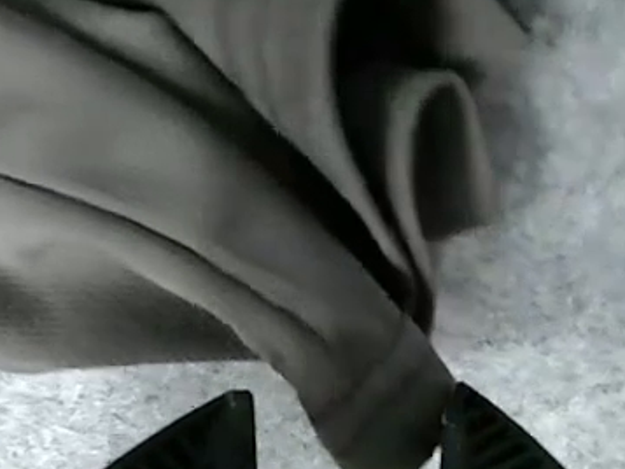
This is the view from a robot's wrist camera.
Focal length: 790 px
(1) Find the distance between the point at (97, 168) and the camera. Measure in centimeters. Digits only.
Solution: 12.1
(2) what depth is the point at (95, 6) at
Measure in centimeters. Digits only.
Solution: 12.6
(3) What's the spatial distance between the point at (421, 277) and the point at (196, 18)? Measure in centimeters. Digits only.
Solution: 5.5
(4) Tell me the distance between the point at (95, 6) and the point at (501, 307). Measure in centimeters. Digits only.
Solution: 9.8
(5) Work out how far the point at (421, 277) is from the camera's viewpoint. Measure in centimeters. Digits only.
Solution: 13.5
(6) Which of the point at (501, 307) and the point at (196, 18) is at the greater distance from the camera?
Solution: point at (501, 307)
